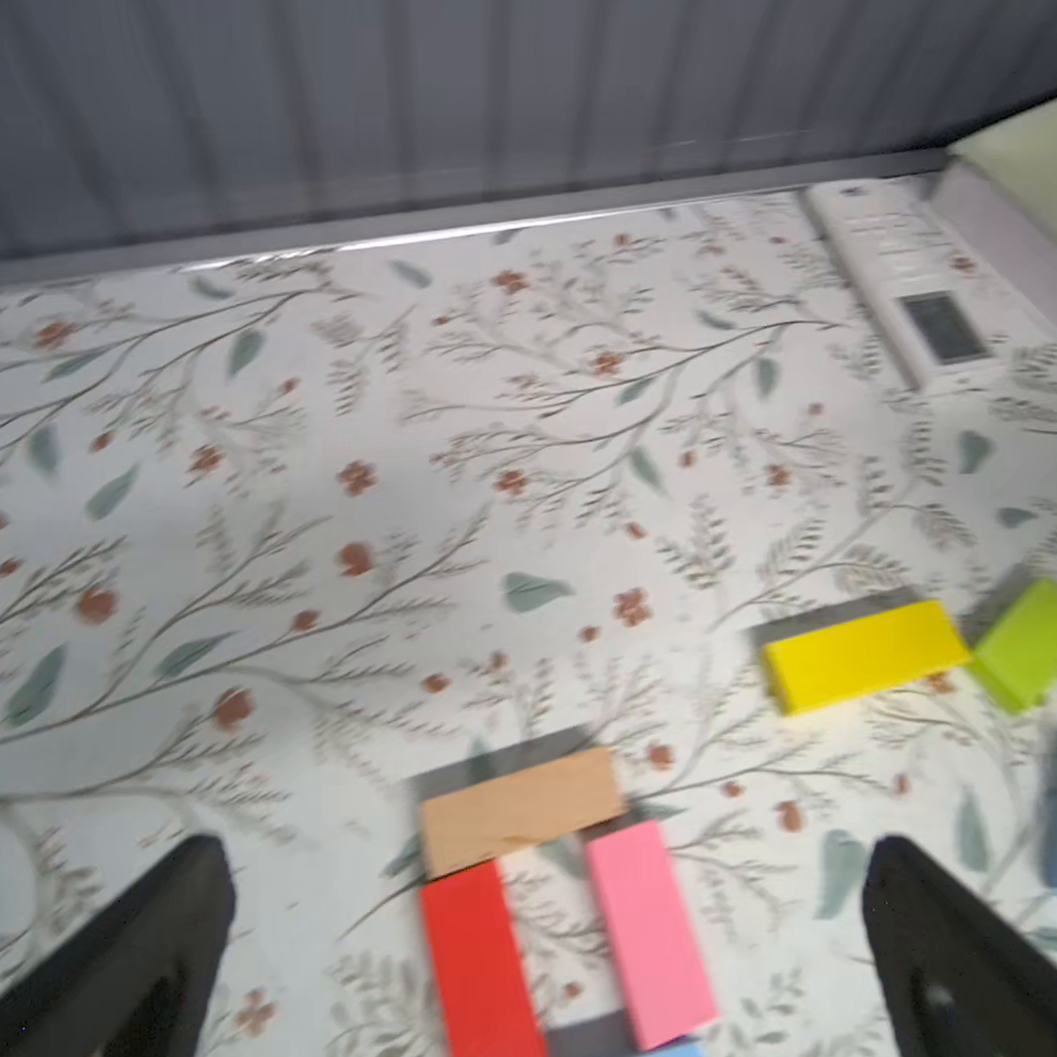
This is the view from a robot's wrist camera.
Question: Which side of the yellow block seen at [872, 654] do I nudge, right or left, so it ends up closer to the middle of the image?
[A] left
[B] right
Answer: B

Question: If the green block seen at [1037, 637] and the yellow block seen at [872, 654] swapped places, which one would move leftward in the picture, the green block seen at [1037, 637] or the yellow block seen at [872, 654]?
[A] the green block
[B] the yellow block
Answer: A

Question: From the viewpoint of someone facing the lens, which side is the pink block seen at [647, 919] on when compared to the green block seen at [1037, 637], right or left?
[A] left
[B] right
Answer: B

